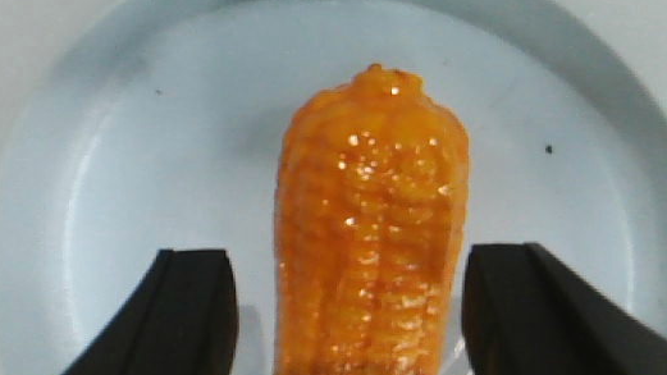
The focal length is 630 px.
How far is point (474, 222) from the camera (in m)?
0.164
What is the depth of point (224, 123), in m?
0.168
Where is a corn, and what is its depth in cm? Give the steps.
Position in the image: (373, 173)
Edges: (276, 253), (456, 257)
Size in the image = sqrt((456 - 276)^2 + (257 - 253)^2) = 180 px
Real size ≈ 3.7 cm
Distance = focal length * real size / size in the image = 630 * 3.7 / 180 = 12.9 cm
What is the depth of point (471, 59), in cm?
15.9
